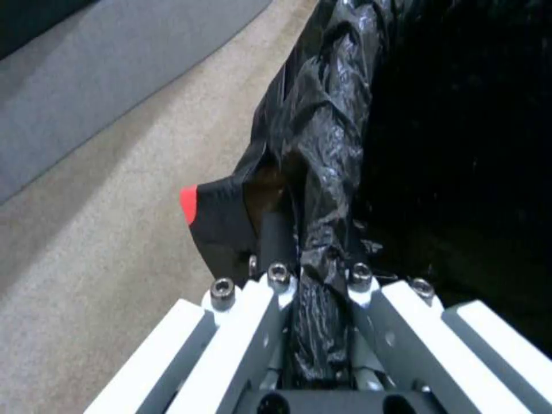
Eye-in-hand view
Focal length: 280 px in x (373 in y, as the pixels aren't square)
So how far away from us is the spot at pixel (x=316, y=31) in this picture? Give it in m. A rough figure will do. Just the number.

0.13

Length of the straight line joining the spot at pixel (x=371, y=66) and the spot at pixel (x=234, y=244)? Give it in m. A rough figure will do. Just the number.

0.10

Depth of the spot at pixel (x=371, y=66) from the viewer? Give it in m. A rough figure will do. Just the number.

0.12

